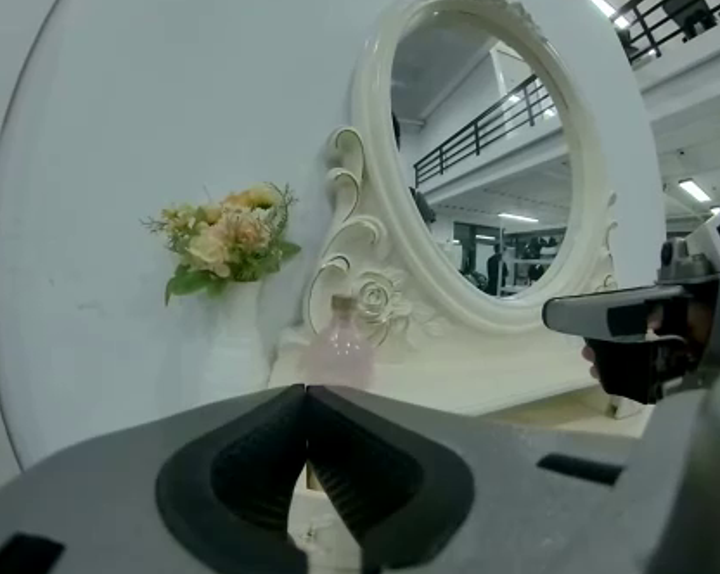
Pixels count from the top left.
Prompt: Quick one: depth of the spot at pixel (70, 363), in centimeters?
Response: 29.1

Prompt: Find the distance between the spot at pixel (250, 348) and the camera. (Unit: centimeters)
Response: 29.5

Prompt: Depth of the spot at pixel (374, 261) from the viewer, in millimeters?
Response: 358

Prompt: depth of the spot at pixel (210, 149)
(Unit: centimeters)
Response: 31.5

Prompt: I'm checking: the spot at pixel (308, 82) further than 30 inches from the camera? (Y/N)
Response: N

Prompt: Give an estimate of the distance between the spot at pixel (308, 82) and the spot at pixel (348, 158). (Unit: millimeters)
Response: 159

